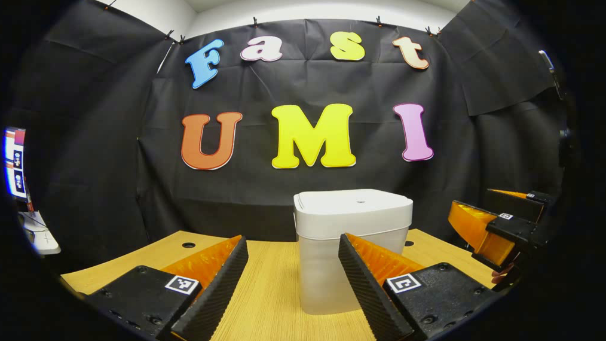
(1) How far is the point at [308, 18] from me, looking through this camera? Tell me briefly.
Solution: That's 81.5 cm.
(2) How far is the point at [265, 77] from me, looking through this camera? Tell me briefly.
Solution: That's 78.8 cm.
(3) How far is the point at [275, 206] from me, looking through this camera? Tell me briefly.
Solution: That's 71.3 cm.
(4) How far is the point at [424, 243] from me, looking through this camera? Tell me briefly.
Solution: That's 56.1 cm.
